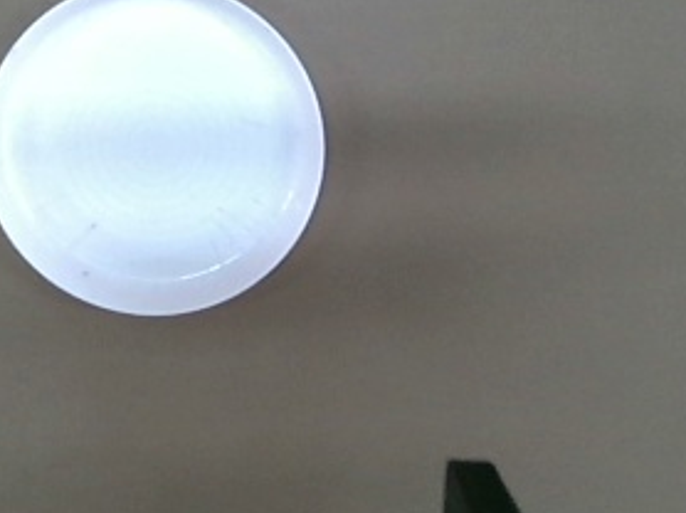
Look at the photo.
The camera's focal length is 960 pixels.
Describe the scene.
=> A round white plate with nothing on it sits on a plain grayish-brown surface, partly cut off at the upper left. A dark, tapered shape, probably part of the gripper, pokes in at the bottom edge. The rest of the surface is clear.
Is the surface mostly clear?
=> Yes, most of the surface is clear.
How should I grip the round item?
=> Pinch it by the rim.
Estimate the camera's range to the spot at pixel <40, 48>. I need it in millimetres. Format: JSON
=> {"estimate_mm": 484}
